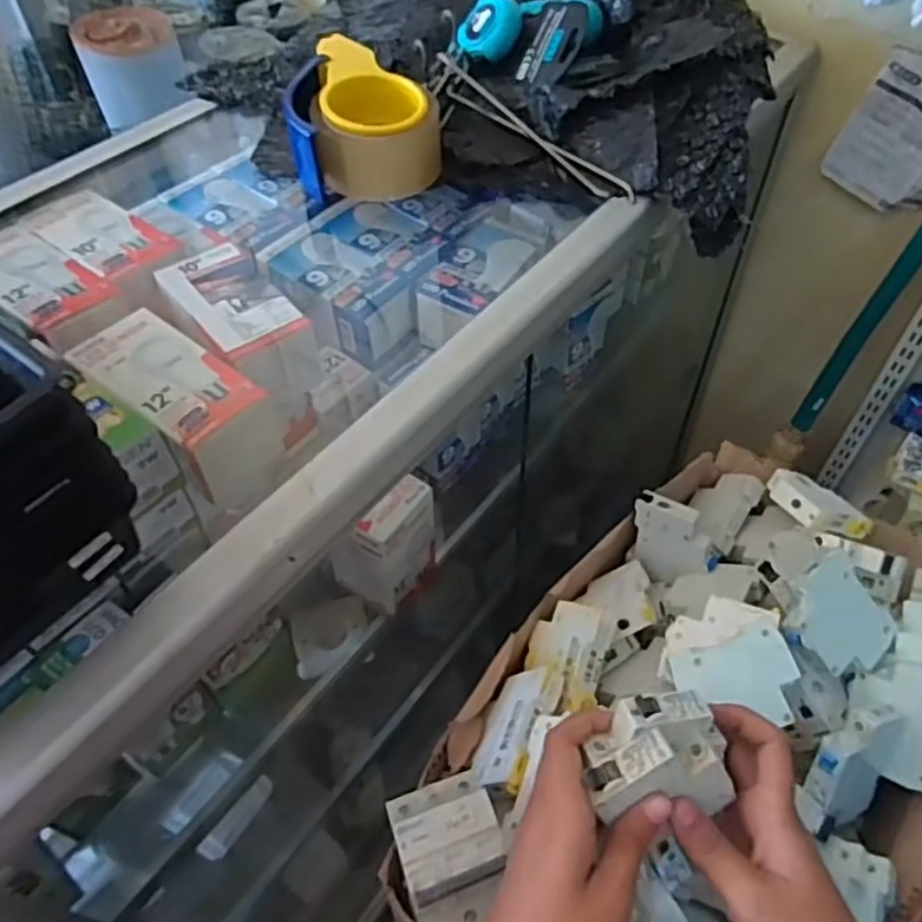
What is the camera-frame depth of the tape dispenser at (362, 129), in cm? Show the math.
Edge pixels: (357, 42), (357, 202)
Real span parallel to the image plane ~ 12.9 cm
Span in the image = 202 - 42 = 160 px
Focal length ~ 750 px
Distance from the camera = focal length * real span / span in the image = 750 * 12.9 / 160 = 60.5 cm
